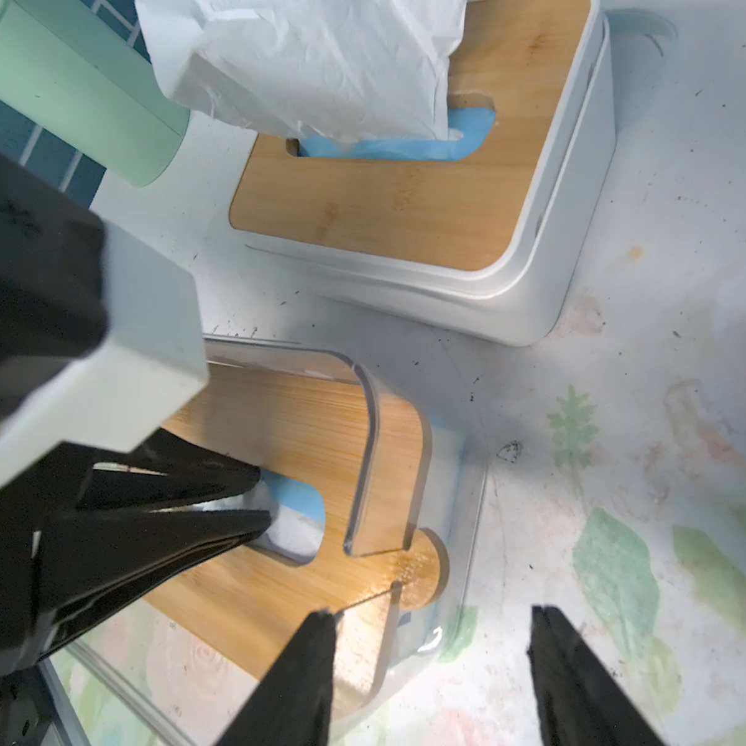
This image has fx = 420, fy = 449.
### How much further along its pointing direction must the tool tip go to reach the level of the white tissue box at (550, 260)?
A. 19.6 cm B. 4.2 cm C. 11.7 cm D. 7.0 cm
C.

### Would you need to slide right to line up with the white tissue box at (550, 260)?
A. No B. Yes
B.

